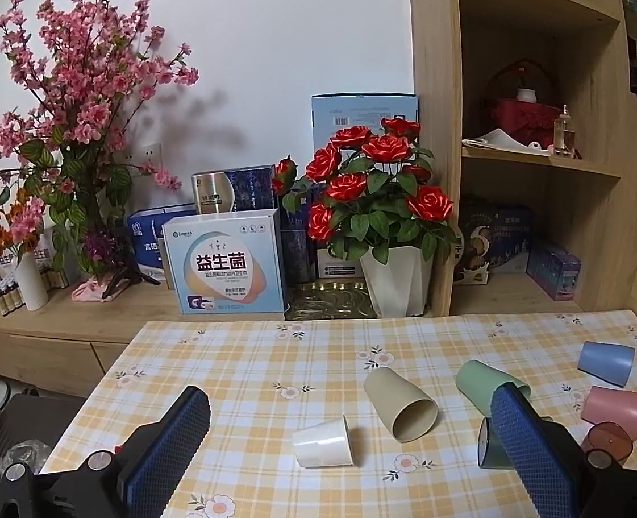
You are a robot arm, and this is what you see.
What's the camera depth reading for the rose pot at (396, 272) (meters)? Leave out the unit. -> 0.690
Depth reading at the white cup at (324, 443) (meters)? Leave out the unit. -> 0.368
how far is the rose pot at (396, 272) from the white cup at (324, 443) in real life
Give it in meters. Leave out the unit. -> 0.403
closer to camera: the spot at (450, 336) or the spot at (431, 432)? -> spot at (431, 432)
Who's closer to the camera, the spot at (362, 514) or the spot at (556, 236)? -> spot at (362, 514)
